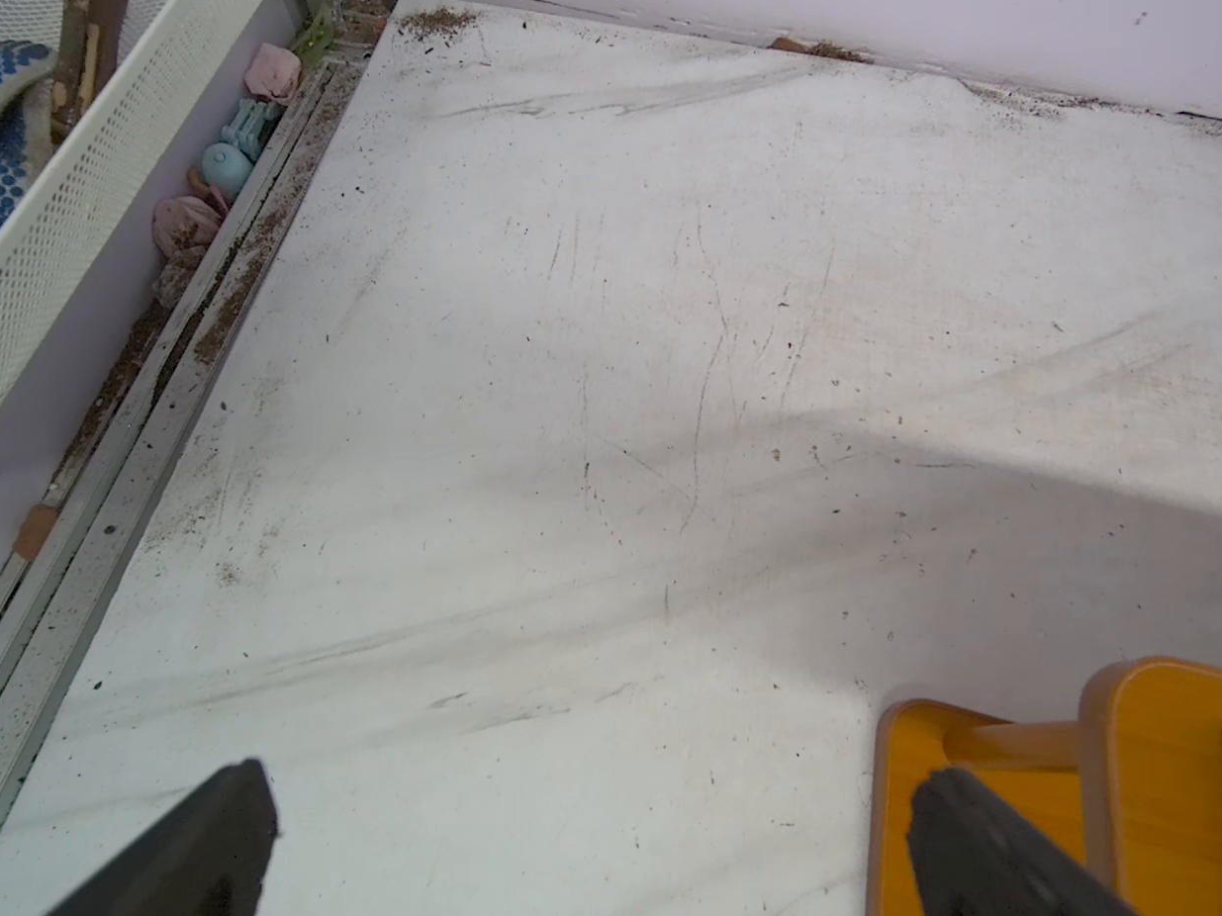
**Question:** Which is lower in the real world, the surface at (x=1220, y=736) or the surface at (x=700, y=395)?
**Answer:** the surface at (x=700, y=395)

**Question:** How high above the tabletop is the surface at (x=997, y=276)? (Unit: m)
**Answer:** 0.000 meters

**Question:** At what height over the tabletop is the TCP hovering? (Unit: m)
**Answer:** 0.207 meters

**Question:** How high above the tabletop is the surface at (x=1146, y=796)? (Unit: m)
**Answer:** 0.145 meters

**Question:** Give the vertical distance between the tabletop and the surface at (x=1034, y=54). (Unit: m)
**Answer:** 0.022 meters

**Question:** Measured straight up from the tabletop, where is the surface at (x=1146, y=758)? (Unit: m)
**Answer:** 0.145 meters

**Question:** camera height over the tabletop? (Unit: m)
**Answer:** 0.314 meters

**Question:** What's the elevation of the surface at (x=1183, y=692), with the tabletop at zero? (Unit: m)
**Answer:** 0.145 meters

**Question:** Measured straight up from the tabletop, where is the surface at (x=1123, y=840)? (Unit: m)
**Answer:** 0.145 meters

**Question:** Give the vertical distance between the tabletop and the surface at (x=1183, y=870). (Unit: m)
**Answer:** 0.145 meters

